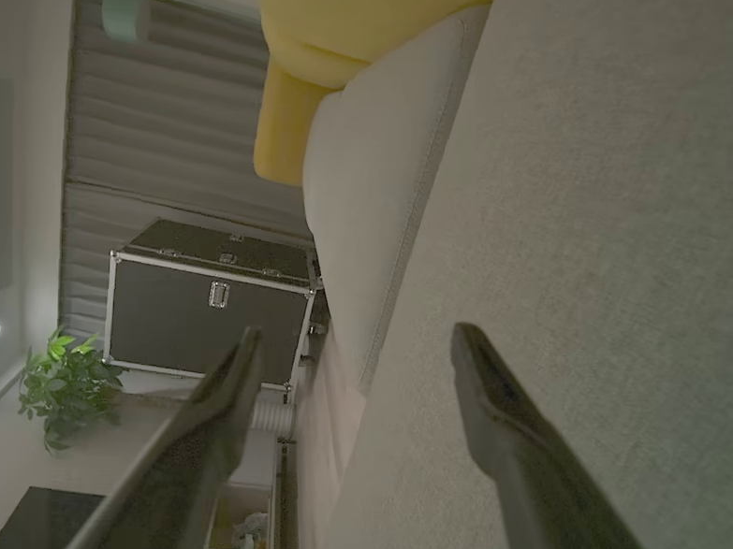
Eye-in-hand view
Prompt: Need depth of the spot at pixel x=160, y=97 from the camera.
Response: 3.35 meters.

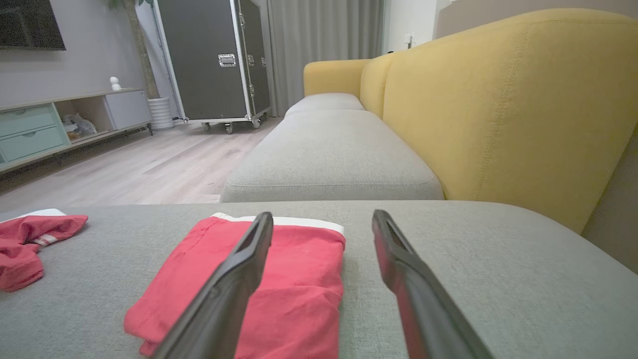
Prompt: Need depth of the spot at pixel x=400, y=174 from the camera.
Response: 0.59 meters.

